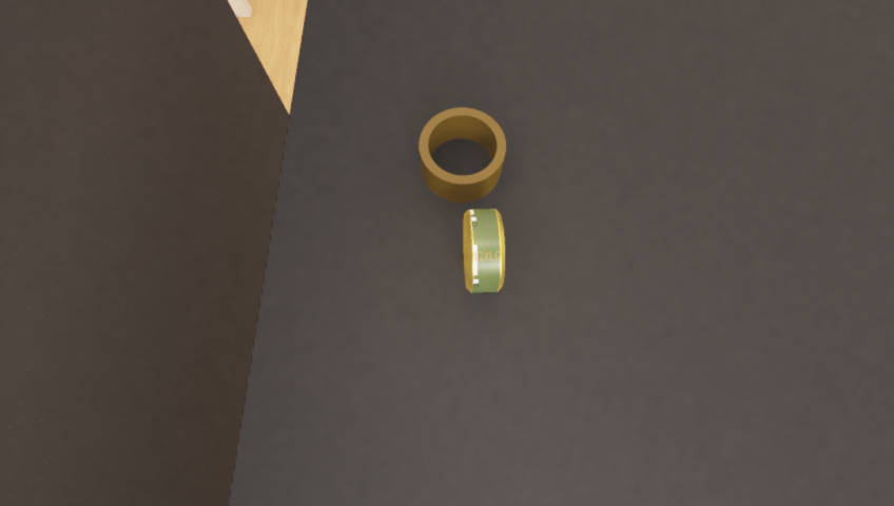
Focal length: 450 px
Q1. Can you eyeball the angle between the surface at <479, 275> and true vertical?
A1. 38°

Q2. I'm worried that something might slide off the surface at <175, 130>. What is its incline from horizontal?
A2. 90°

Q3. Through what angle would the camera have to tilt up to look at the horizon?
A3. 72°

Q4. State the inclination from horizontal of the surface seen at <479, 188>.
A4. 90°

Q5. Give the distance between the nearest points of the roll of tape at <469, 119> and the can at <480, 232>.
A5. 31 mm

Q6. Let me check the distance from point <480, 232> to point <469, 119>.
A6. 160 mm

